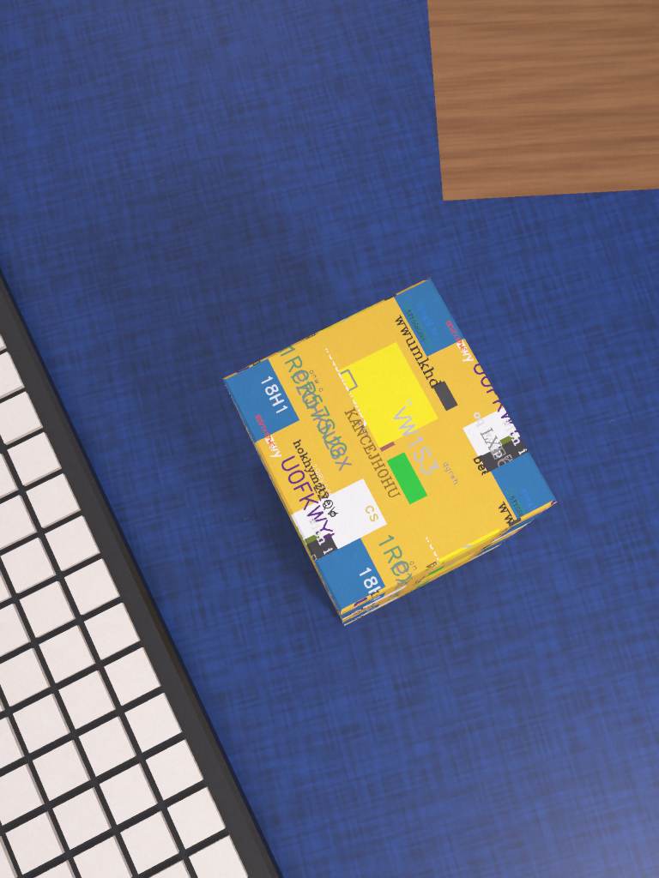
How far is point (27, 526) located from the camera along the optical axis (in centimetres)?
38.6

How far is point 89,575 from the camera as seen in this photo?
1.252 ft

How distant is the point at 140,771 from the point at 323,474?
6.17 inches

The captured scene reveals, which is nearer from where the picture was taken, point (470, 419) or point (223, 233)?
point (470, 419)

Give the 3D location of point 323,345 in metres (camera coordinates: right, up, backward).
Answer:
(-0.002, 0.028, -0.290)

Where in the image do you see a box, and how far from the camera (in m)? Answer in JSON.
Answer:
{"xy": [389, 449], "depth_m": 0.283}

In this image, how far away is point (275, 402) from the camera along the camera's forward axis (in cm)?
28.7

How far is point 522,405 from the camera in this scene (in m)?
0.410

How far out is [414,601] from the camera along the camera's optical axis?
393 mm

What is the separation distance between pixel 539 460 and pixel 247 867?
194 mm

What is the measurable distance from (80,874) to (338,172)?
0.995 feet

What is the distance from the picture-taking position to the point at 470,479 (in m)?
0.280

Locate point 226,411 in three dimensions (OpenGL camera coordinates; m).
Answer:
(-0.043, 0.012, -0.412)

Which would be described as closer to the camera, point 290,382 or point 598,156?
point 290,382

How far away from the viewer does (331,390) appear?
28.7 cm

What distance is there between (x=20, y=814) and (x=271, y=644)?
4.38 inches

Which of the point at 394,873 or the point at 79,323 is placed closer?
the point at 394,873

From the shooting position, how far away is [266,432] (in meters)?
0.285
